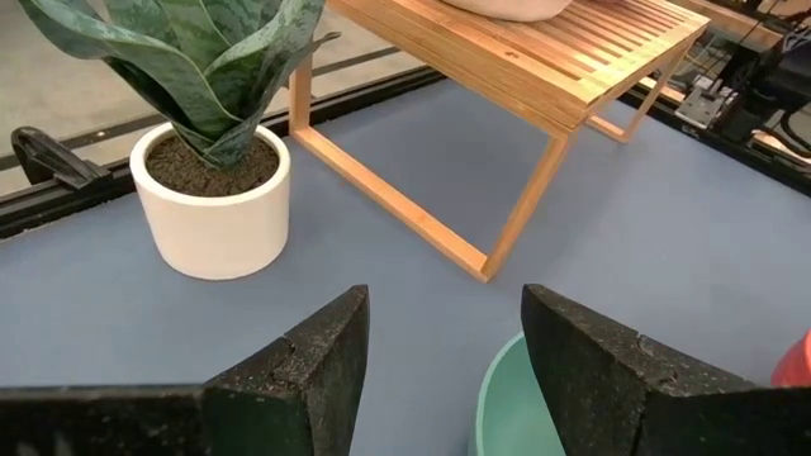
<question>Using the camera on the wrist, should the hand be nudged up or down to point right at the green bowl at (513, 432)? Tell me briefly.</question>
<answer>Looks like down.</answer>
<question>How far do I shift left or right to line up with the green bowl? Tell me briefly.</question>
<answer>Roughly 5.4 cm to the right for the green bowl.</answer>
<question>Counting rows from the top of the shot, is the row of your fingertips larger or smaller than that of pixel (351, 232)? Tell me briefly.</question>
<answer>The row number is larger for the fingertips.</answer>
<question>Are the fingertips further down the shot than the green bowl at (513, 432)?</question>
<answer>No.</answer>
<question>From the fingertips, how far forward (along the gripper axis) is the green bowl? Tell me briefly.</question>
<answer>9.9 cm from the fingertips.</answer>
